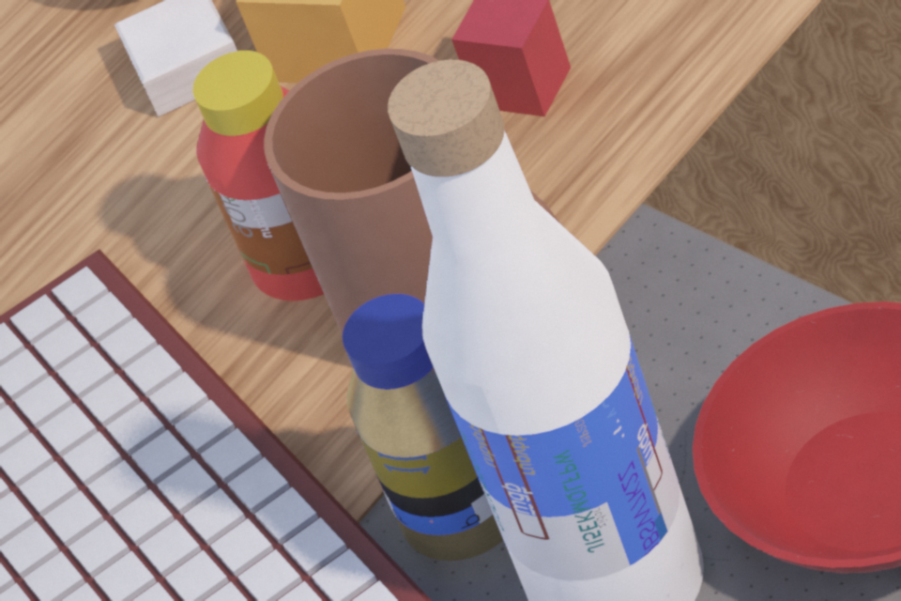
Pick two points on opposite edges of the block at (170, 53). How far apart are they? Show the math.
Physical size ~ 4.0 cm
Opposite edges: (136, 70), (225, 27)
Apparent size = sqrt((225 - 136)**2 + (70 - 27)**2) = 99 px
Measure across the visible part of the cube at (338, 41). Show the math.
Physical size ~ 5.5 cm
Opposite edges: (252, 41), (389, 41)
Apparent size = 389 - 252 = 137 px
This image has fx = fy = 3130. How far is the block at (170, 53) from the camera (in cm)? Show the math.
Depth = focal length * physical size / apparent size = 3130 * 4.0 / 99 = 126.5 cm
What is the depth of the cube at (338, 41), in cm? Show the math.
Depth = focal length * physical size / apparent size = 3130 * 5.5 / 137 = 125.7 cm
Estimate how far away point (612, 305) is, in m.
0.944
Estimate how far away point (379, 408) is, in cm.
102.4
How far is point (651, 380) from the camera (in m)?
1.105
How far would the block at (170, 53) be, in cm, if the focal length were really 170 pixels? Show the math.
Depth = focal length * physical size / apparent size = 170 * 4.0 / 99 = 6.9 cm
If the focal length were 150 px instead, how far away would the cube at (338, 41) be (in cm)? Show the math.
Depth = focal length * physical size / apparent size = 150 * 5.5 / 137 = 6.0 cm
